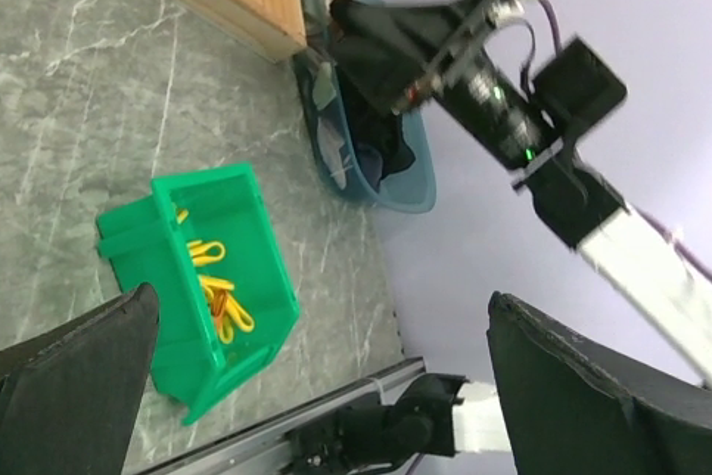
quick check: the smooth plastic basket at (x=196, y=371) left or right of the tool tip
left
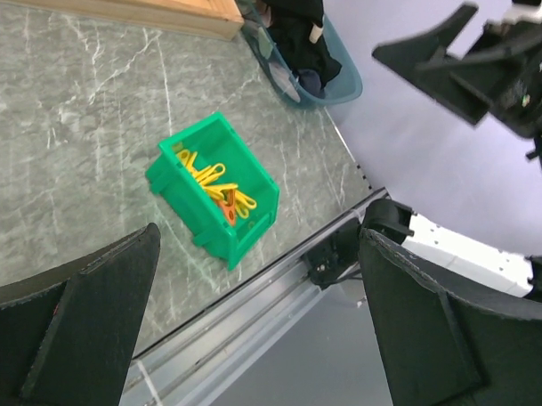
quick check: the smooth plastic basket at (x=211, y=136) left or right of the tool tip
left
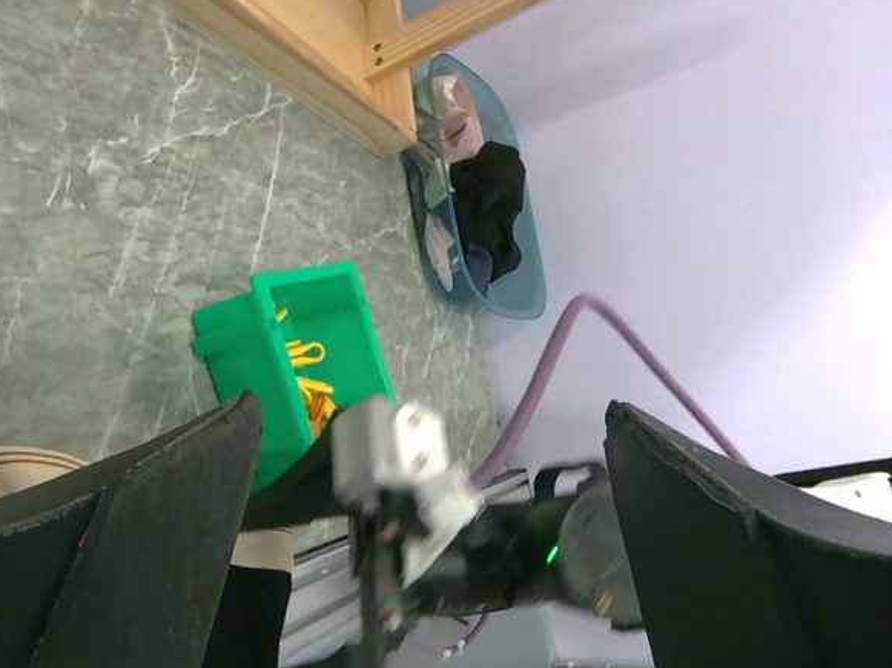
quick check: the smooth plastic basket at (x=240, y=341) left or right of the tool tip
left
